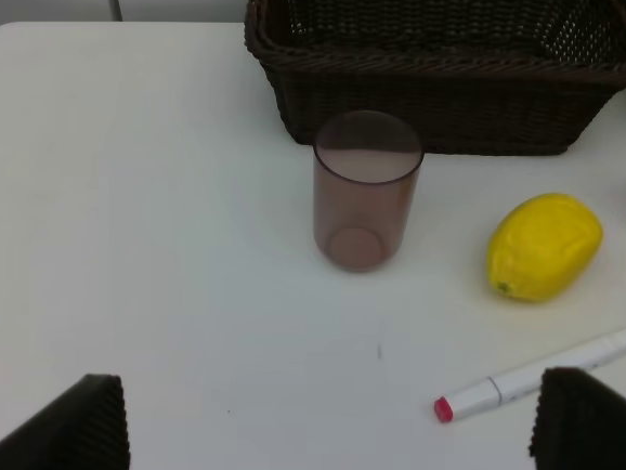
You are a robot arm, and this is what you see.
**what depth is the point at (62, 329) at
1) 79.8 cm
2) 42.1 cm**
2

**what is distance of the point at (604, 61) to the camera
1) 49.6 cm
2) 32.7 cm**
1

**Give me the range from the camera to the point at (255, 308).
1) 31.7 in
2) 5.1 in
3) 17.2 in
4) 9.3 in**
3

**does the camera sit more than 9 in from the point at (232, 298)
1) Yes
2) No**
1

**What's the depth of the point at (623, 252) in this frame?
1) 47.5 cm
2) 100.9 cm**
1

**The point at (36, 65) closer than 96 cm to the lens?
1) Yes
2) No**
1

